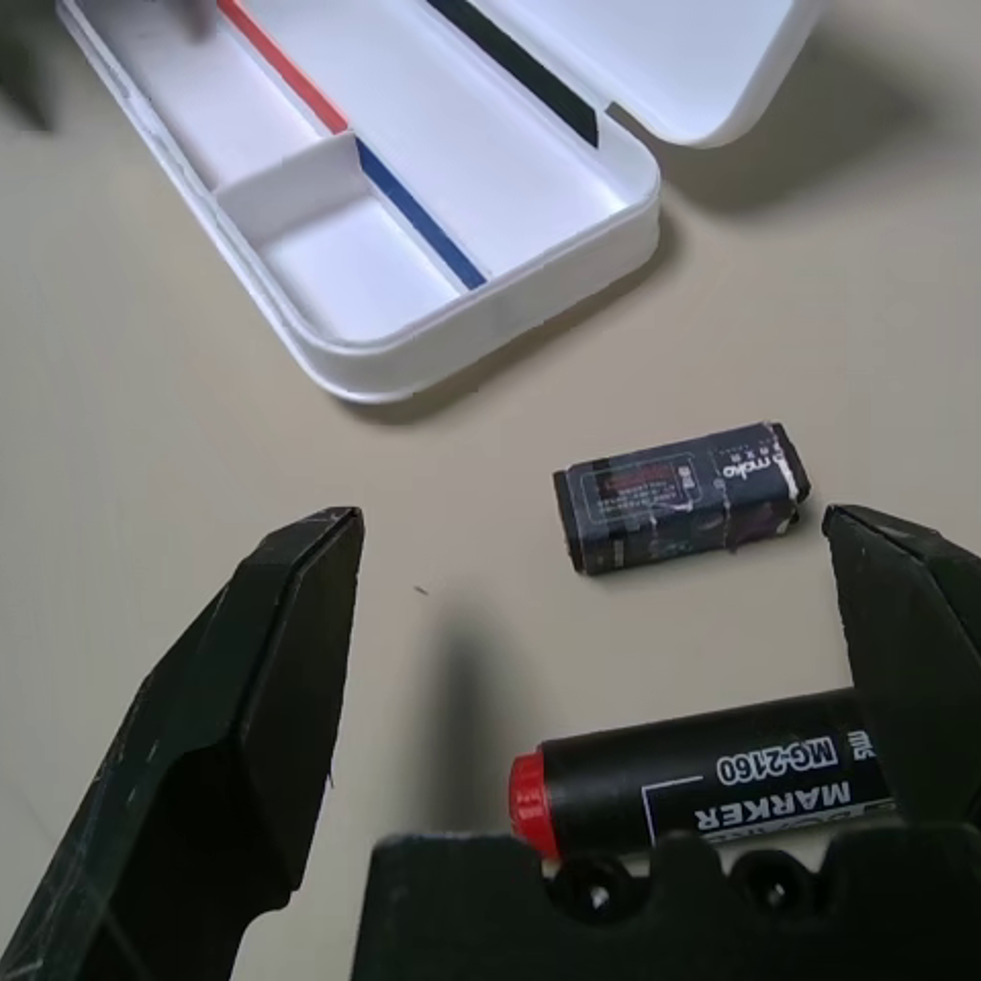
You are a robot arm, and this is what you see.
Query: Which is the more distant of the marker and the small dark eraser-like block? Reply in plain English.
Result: The more distant is the small dark eraser-like block.
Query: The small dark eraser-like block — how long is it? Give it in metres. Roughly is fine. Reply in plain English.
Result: It comes to about 0.04 m.
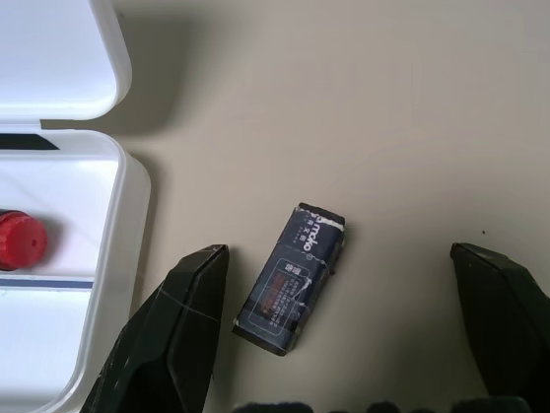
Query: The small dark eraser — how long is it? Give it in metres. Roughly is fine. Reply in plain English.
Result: It comes to about 0.04 m.
